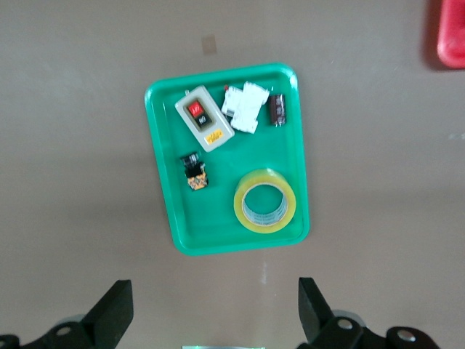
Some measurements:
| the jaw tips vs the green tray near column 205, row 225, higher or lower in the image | lower |
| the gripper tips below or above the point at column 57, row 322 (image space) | above |
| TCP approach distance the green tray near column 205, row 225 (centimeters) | 40 |
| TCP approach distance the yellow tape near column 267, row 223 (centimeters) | 35 |
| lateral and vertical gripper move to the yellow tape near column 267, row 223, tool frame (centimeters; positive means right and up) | [+7, -5] |
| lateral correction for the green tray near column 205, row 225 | left |
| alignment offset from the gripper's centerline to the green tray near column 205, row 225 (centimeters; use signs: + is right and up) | [-5, -7] |
